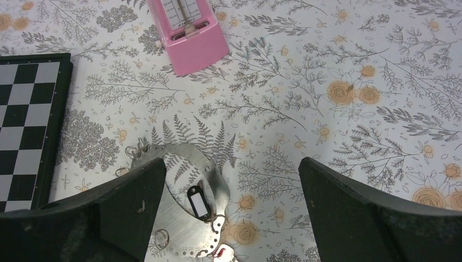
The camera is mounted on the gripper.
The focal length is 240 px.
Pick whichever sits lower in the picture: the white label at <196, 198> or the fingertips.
In the picture, the white label at <196, 198> appears lower than the fingertips.
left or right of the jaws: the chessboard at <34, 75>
Easy: left.
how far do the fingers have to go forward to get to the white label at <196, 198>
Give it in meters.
Still 0.055 m.
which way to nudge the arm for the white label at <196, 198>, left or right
Left, as far as I can tell.
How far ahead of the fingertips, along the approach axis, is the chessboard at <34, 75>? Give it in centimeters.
About 22.8 cm along the axis.
